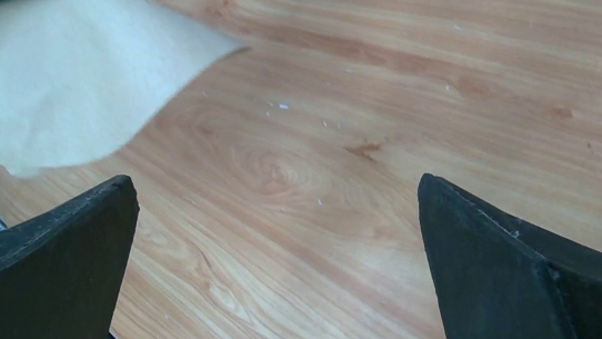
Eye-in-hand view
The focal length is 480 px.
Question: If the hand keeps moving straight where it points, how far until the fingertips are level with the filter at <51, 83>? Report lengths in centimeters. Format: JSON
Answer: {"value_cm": 4.1}

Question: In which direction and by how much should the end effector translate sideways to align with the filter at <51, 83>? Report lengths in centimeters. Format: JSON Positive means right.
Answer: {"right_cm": -7.6}

